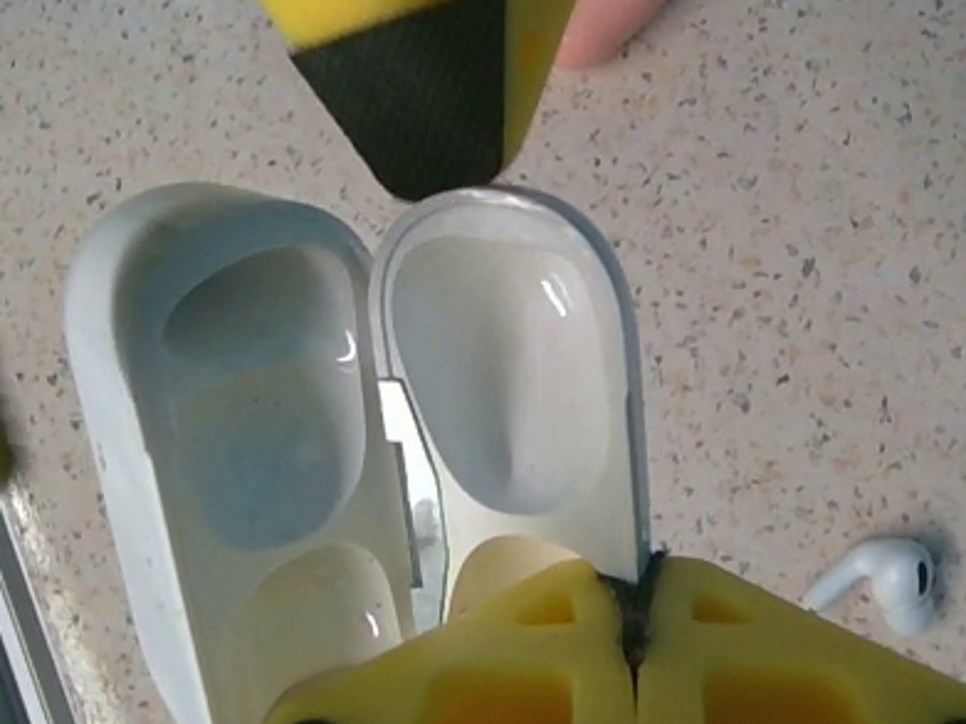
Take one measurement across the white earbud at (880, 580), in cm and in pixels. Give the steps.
True size ≈ 2.4 cm
Opposite edges: (833, 568), (936, 595)
Size in pixels = √((936 - 833)² + (595 - 568)²) = 106 px
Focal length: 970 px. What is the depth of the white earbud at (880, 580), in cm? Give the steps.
Depth = focal length · true size / size in pixels = 970 · 2.4 / 106 = 22.0 cm
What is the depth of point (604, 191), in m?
0.26
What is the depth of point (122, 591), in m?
0.29
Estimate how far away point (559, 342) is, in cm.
8.0
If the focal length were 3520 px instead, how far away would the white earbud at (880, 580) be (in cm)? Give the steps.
Depth = focal length · true size / size in pixels = 3520 · 2.4 / 106 = 79.7 cm
